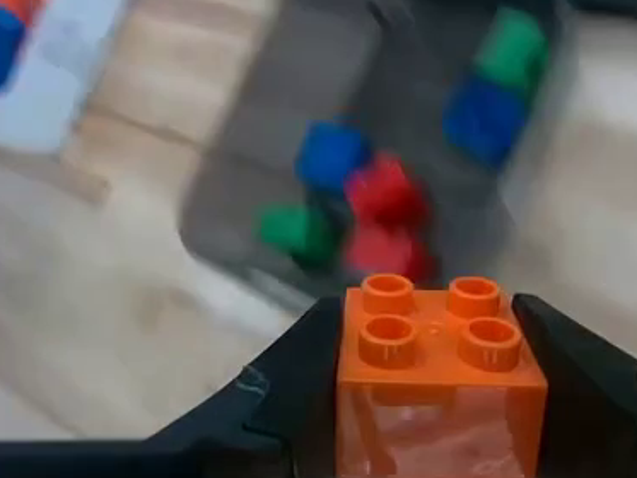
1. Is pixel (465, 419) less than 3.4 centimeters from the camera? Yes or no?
No.
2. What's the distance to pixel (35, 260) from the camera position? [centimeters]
About 44.0 centimeters.
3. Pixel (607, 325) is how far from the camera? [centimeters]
About 23.8 centimeters.
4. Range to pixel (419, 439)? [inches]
About 3.2 inches.
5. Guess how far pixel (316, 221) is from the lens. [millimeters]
About 285 millimeters.
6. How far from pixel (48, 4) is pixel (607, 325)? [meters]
About 0.448 meters.
